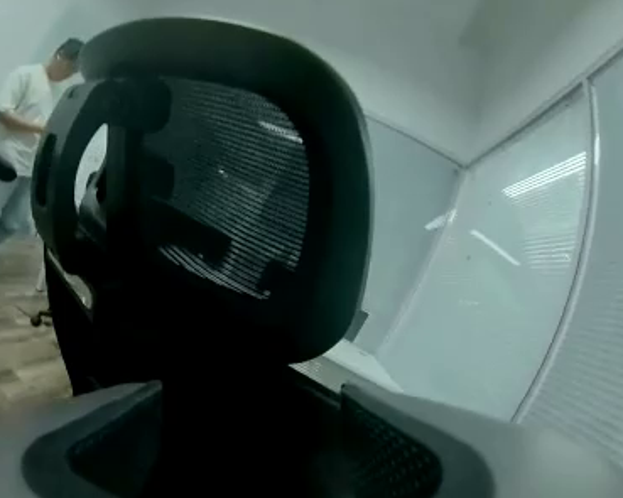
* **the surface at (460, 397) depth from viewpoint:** 0.95 meters
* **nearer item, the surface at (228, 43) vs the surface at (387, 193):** the surface at (228, 43)
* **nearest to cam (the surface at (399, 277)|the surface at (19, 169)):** the surface at (19, 169)
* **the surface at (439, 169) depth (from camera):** 2.04 meters
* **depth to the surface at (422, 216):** 1.99 meters
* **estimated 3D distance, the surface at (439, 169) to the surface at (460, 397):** 1.70 meters
